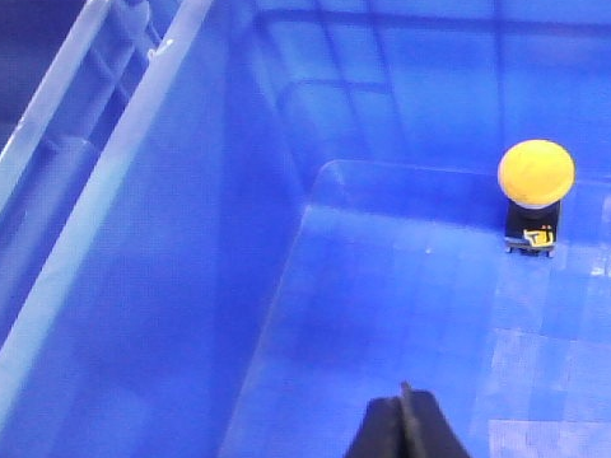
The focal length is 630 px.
the yellow cap near (537, 171)_width	38 millimeters
camera-to-yellow cap near (537, 171) distance	323 millimeters
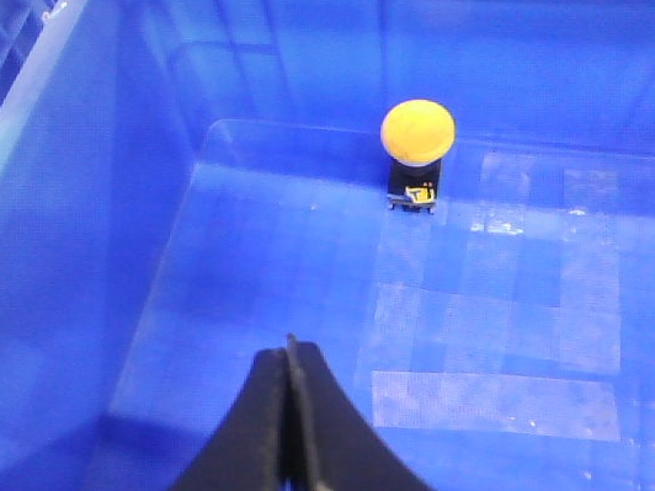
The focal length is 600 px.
camera-to-yellow cap near (419, 129) distance	324 millimeters
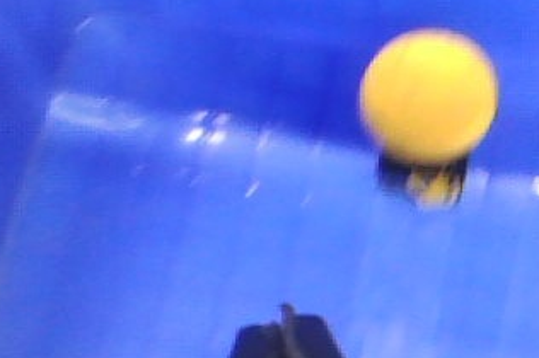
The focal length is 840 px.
camera-to-yellow cap near (430, 89) distance	240 millimeters
